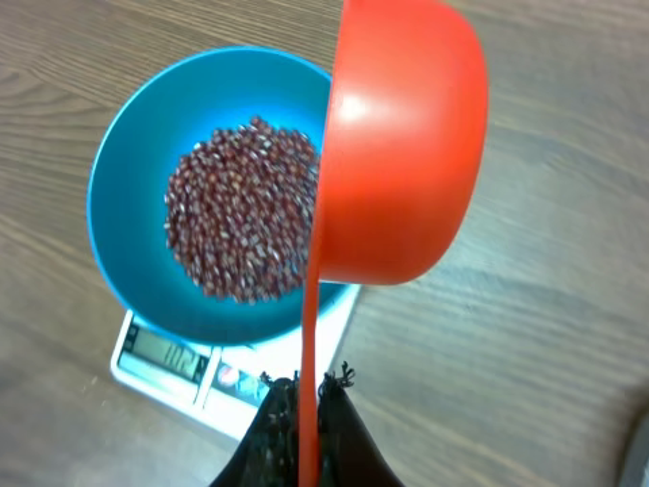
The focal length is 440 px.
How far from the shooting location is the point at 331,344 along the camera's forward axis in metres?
0.30

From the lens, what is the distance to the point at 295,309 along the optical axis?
268 mm

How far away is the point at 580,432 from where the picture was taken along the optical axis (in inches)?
11.43

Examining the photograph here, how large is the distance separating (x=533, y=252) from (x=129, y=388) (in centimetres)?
31.7

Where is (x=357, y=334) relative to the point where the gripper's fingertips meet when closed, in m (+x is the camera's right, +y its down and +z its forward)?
(0.025, 0.031, 0.223)

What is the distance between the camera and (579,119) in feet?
1.04

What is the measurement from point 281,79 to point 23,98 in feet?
0.90

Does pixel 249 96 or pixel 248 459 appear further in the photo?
pixel 249 96

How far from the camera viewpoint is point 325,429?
0.07 meters

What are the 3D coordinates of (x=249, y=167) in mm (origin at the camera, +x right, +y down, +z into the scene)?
(-49, -50, 286)

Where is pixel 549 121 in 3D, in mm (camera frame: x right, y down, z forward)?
(164, -89, 319)

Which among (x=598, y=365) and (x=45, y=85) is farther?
(x=45, y=85)

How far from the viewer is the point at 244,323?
26.4cm

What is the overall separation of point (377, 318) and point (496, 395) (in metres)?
0.10

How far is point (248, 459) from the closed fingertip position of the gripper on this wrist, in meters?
0.04

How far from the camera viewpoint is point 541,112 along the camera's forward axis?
0.32 metres

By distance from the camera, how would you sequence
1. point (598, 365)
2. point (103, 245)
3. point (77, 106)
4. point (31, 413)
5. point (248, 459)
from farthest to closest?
1. point (77, 106)
2. point (31, 413)
3. point (598, 365)
4. point (103, 245)
5. point (248, 459)

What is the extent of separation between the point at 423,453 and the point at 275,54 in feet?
0.90

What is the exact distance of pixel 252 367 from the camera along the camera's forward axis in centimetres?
30.5

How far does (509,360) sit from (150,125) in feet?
0.92

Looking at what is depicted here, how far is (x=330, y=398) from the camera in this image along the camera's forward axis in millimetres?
81

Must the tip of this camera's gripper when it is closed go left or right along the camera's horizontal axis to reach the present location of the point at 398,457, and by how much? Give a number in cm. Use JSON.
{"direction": "right", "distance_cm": 5.2}

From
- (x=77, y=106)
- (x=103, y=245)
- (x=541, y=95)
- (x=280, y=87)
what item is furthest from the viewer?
(x=77, y=106)

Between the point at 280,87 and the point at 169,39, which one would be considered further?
the point at 169,39

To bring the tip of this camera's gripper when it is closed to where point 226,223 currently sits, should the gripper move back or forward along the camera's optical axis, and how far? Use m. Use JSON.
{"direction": "forward", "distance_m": 0.186}

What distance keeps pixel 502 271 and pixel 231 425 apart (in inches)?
8.61

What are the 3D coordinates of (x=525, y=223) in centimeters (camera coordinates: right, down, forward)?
(14.2, -1.4, 31.2)
